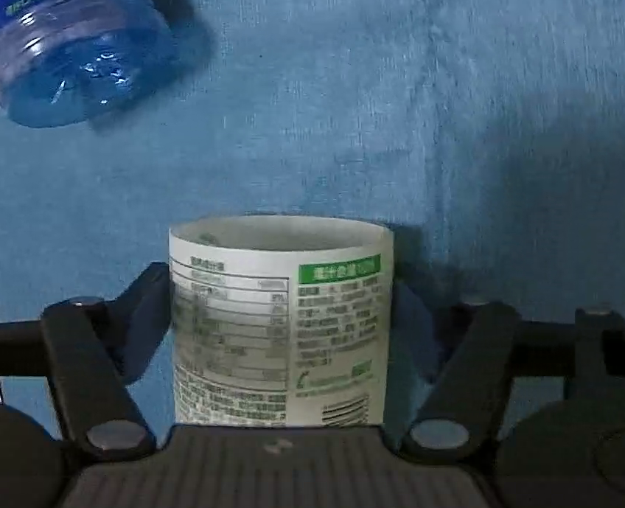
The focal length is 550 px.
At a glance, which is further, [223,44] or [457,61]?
[223,44]

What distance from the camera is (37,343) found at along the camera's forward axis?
0.091 metres

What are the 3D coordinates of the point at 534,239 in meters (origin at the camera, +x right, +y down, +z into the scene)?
(0.069, -0.002, 0.161)

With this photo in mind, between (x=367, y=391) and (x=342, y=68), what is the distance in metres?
0.101

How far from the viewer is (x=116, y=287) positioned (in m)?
0.220

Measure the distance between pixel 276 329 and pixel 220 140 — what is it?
8.9 cm

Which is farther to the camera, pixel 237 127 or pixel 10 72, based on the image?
pixel 237 127

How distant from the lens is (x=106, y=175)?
211 millimetres

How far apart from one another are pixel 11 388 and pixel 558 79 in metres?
0.274

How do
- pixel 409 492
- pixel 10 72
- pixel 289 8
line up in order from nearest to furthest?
pixel 409 492 < pixel 10 72 < pixel 289 8

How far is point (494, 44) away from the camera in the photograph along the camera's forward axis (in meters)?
0.153

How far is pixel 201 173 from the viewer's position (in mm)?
196

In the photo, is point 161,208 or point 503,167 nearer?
point 503,167

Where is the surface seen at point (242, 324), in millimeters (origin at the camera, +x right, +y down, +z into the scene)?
(-16, 17, 128)

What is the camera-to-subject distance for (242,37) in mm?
180

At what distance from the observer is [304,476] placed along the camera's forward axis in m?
0.056

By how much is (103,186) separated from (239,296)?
0.380 ft

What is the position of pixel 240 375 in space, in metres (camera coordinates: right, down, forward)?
(-0.017, 0.030, 0.130)

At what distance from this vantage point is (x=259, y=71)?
18.0 cm

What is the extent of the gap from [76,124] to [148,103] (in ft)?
0.131

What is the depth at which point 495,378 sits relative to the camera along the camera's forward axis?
0.076 meters

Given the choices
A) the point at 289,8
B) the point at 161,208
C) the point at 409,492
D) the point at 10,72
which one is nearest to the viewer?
the point at 409,492

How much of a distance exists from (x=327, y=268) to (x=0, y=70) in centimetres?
12.0
